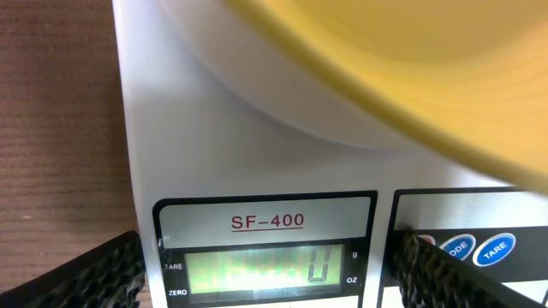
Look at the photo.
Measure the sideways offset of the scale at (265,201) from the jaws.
Left 2 millimetres

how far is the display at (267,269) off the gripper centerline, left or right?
Left 2 millimetres

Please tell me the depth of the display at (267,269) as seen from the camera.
91 millimetres

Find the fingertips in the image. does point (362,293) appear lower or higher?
Lower

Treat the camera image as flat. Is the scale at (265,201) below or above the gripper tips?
Above

